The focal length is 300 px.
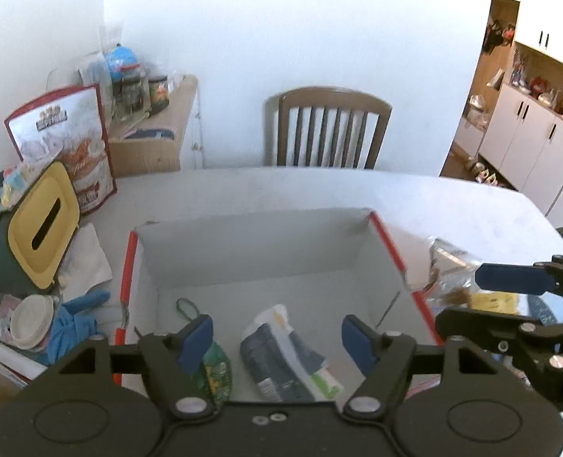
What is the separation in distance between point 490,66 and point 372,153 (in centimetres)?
228.7

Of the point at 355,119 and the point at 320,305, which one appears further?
the point at 355,119

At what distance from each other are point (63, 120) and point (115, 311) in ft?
1.002

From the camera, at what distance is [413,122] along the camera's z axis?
4.096ft

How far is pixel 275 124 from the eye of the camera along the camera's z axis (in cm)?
117.7

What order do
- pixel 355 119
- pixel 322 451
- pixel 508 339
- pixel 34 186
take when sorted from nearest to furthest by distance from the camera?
pixel 322 451, pixel 508 339, pixel 34 186, pixel 355 119

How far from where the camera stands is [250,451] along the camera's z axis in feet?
0.141

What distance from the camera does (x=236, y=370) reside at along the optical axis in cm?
28.9

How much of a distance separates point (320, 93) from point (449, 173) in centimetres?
182.3

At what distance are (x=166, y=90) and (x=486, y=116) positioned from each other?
107.19 inches

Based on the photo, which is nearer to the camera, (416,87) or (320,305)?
(320,305)

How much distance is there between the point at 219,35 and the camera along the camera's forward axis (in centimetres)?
88.3

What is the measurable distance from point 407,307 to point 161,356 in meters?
0.254

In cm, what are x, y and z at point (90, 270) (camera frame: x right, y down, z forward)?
(-27.6, 5.6, 35.8)

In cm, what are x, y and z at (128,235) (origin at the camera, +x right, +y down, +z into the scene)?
(-24.3, 0.7, 42.5)

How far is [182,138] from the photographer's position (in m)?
0.638

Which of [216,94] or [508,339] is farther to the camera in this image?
[216,94]

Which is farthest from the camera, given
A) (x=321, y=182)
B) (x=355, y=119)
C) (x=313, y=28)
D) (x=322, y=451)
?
(x=355, y=119)

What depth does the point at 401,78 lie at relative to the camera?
109.1 cm

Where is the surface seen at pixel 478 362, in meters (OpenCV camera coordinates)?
(0.061, 0.040, 0.069)

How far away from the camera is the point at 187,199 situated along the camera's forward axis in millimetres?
499

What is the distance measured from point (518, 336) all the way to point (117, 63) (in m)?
1.077

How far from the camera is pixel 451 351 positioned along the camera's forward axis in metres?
0.077
